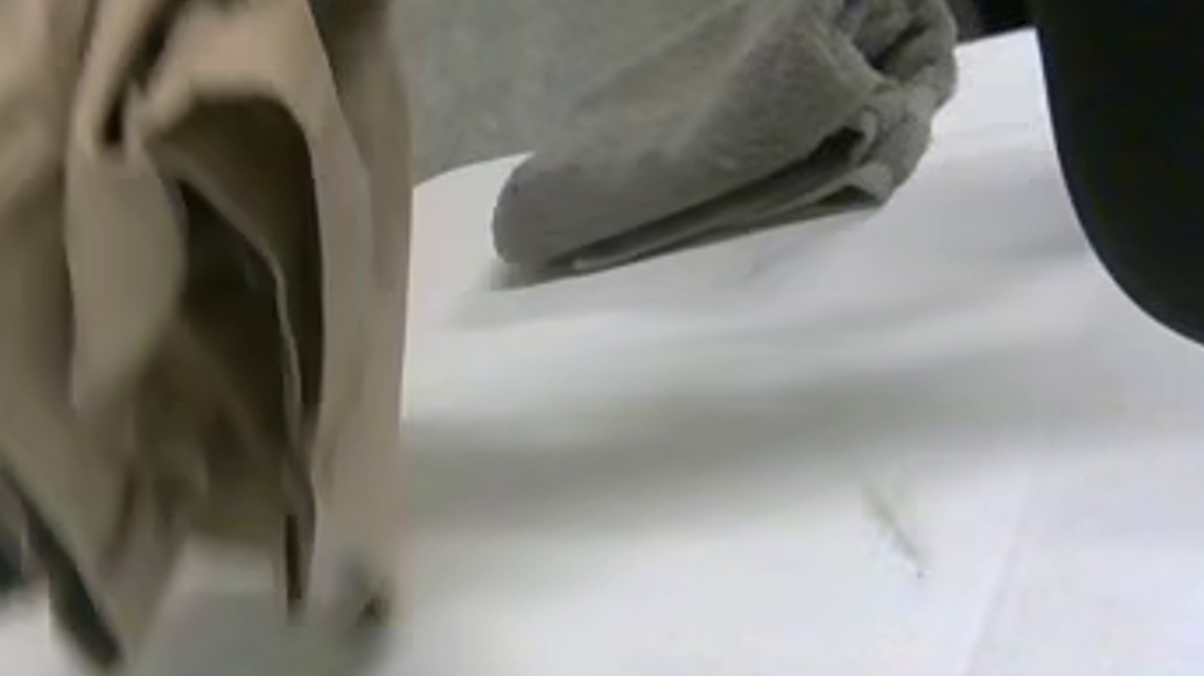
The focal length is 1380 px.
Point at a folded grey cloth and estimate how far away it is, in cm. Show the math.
Pixel: (747, 106)
Edge pixels: (670, 43), (777, 224)
Span in the image = sqrt((777 - 670)**2 + (224 - 43)**2) = 210 px
Physical span ~ 9.8 cm
Depth = focal length * physical span / span in the image = 1380 * 9.8 / 210 = 64.4 cm
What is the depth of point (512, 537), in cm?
49.4
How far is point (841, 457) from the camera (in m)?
0.451
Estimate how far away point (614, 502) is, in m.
0.484
